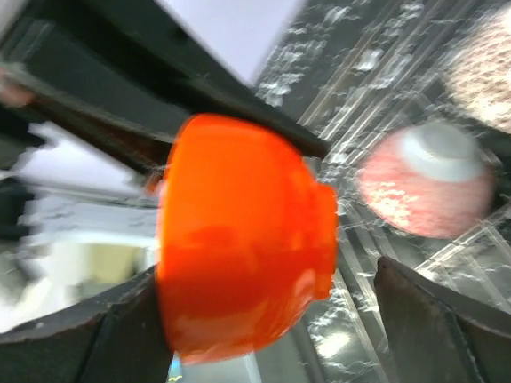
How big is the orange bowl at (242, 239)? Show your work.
Real size ≈ 9.1 cm
Edge pixels: (241, 355), (252, 124)
Apparent size = √((252 - 241)² + (355 - 124)²) = 231 px
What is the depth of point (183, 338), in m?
0.118
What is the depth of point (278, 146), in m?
0.138
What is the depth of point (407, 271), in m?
0.118
